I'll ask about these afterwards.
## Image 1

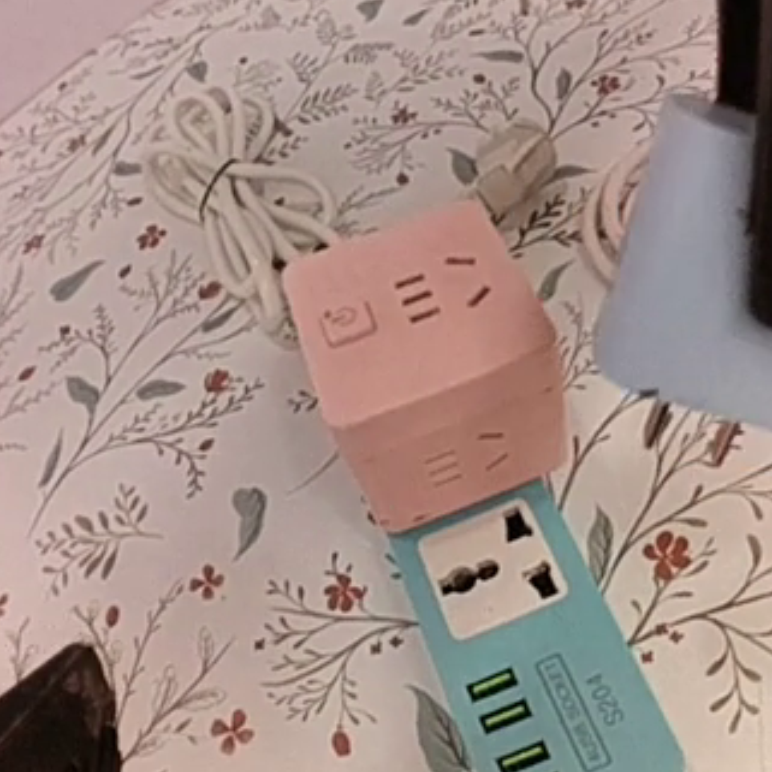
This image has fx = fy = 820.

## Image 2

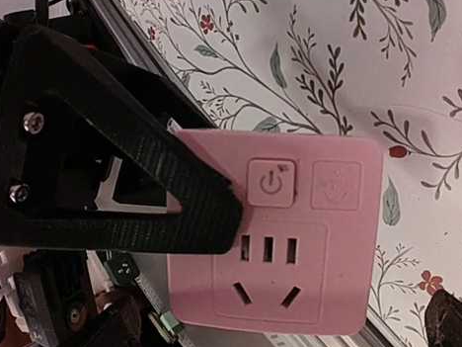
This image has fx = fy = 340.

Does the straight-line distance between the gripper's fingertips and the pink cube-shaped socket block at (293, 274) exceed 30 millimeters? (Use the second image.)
No.

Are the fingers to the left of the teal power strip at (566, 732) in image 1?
Yes.

